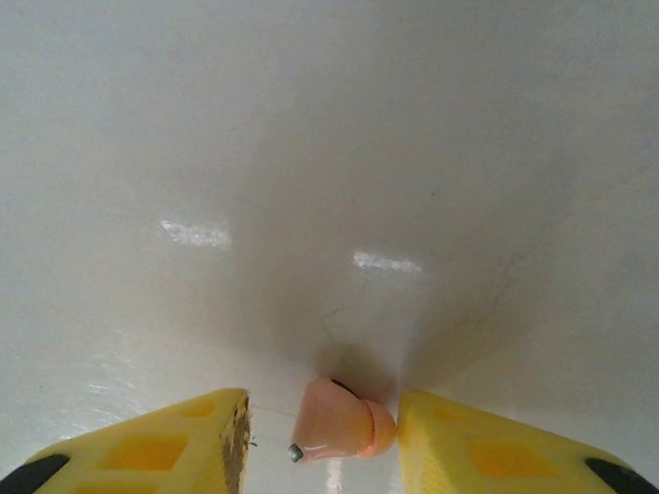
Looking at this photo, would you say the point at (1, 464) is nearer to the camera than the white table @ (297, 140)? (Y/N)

N.

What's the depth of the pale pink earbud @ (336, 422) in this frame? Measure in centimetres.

9.0 cm, roughly.

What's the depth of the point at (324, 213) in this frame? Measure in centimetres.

7.7 cm or so.

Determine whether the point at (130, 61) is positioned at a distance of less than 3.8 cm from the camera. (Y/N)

N.

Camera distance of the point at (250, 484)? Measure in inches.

Its depth is about 5.2 in.

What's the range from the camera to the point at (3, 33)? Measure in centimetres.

6.9 cm or so.

